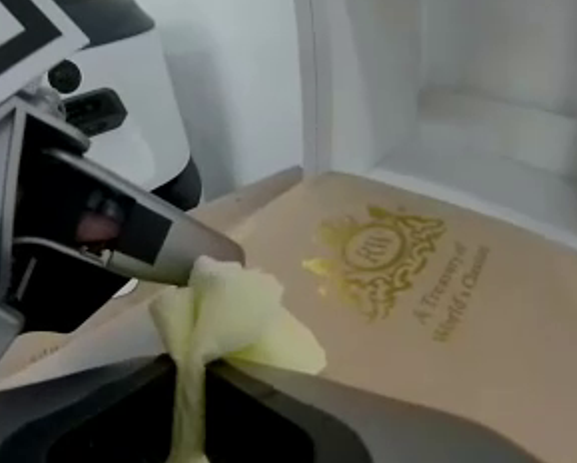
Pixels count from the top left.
<question>Find the distance between the small pale yellow cloth @ (234,310) and the camera. Reply in plain English.</question>
<answer>From the viewpoint of this photo, the small pale yellow cloth @ (234,310) is 4.1 inches away.</answer>
<question>Camera distance of the point at (248,104)? Reply in plain English.</question>
<answer>The point at (248,104) lies at roughly 25.2 inches from the camera.</answer>
<question>How far does the point at (244,50) lie from the point of view of this shot? Reply in plain English.</question>
<answer>Looking through the camera, the point at (244,50) is about 22.4 inches away.</answer>
